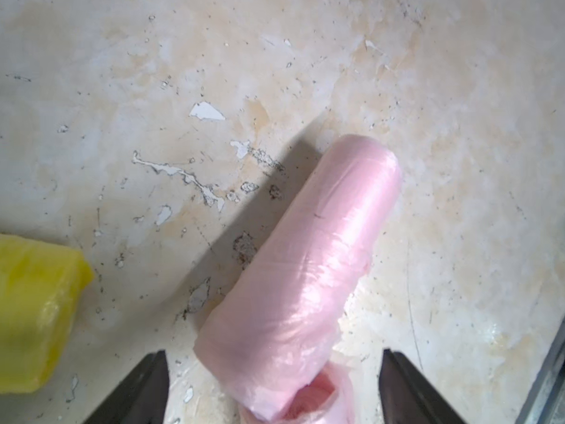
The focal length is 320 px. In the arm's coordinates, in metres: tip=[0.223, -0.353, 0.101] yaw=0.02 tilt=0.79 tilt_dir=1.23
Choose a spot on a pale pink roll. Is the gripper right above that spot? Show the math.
Pale pink roll: pixel (268, 337)
Where the gripper would land: (247, 342)
Error right in the image ≈ 0.009 m
Error up in the image ≈ 0.002 m
Image right, in the arm's axes = (cos(yaw), sin(yaw)) = (cos(0.02), sin(0.02)) = (1.000, 0.020)
Image up, in the arm's axes = (-sin(yaw), cos(yaw)) = (-0.020, 1.000)
Move = error right × image right + error up × image up = 0.009 × (1.000, 0.020) + 0.002 × (-0.020, 1.000) = (0.009, 0.002) m
New position = tip + move = (0.223, -0.353) + (0.009, 0.002) = (0.232, -0.351) m
Distance to move = √(0.009² + 0.002²) = 0.009 m
Lined up (within 0.02 m)? 0.009 < 0.02, so yes
